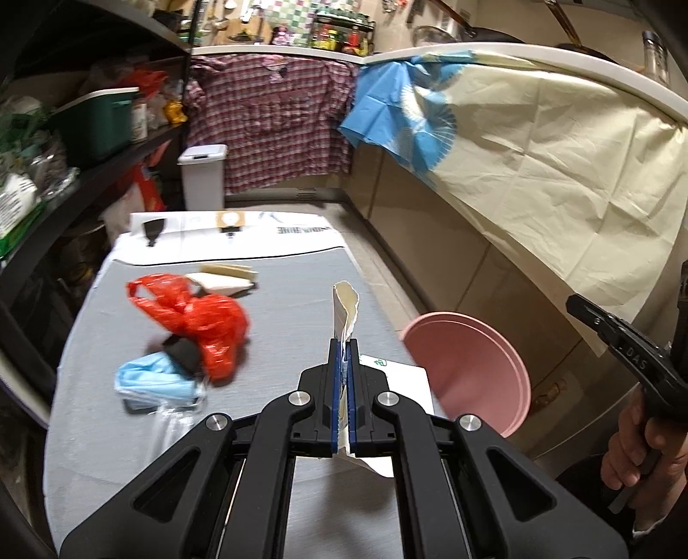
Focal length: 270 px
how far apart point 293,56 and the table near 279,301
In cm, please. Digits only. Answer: 115.7
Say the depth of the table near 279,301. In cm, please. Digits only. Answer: 35.8
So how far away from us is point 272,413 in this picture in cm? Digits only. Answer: 6.9
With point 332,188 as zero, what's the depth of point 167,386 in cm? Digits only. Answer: -119.9
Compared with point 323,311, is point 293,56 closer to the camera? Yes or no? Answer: no
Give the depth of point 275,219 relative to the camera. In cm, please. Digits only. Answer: 50.6
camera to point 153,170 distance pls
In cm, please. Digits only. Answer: 76.1
